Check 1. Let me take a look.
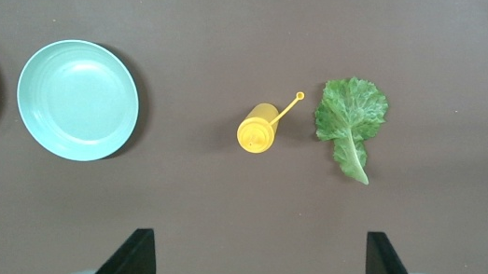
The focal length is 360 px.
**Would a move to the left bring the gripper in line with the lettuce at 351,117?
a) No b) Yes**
a

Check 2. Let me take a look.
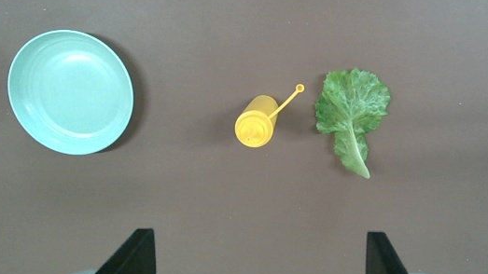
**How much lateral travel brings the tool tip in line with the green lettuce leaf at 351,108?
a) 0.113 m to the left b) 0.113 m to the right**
b

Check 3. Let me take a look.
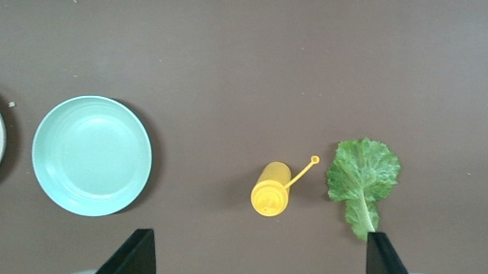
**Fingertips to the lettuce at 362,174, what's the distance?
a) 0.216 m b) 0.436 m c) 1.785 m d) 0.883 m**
b

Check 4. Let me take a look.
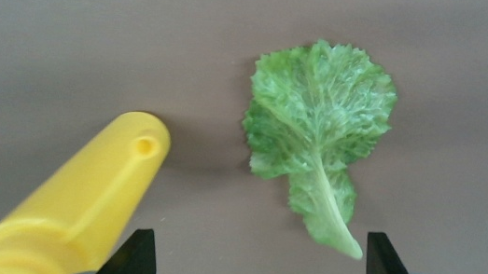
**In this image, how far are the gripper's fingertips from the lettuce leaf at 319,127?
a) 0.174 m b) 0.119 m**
b

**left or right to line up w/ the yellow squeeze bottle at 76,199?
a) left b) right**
a

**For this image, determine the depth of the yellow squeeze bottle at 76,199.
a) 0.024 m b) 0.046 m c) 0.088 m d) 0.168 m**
d

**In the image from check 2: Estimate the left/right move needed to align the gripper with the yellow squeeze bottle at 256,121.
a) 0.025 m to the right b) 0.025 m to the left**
b

